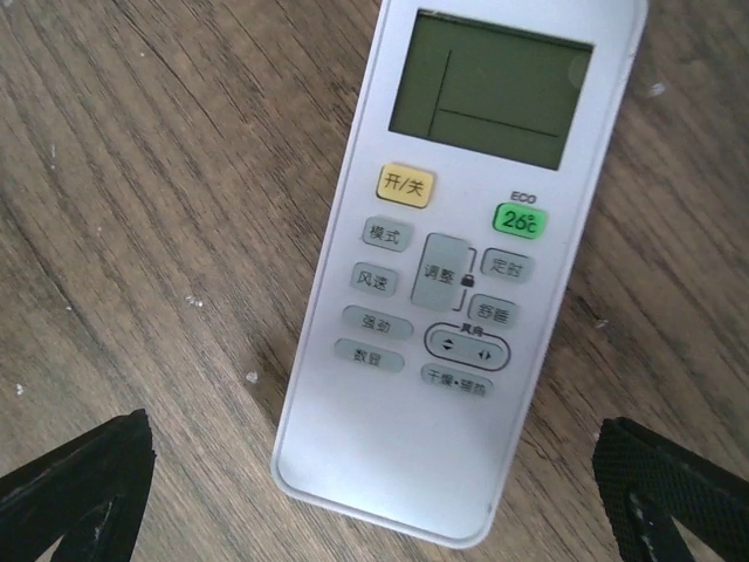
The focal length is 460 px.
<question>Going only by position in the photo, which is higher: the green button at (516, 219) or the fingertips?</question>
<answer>the green button at (516, 219)</answer>
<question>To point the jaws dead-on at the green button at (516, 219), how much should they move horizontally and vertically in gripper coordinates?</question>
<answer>right: 2.9 cm / up: 4.2 cm</answer>
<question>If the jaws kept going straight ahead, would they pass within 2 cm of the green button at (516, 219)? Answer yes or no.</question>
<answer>no</answer>
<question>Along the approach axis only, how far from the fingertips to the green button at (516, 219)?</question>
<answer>2.3 cm</answer>
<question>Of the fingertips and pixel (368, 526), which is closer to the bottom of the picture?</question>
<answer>pixel (368, 526)</answer>
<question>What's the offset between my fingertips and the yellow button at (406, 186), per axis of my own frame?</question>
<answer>right: 0.6 cm / up: 4.8 cm / forward: 2.8 cm</answer>
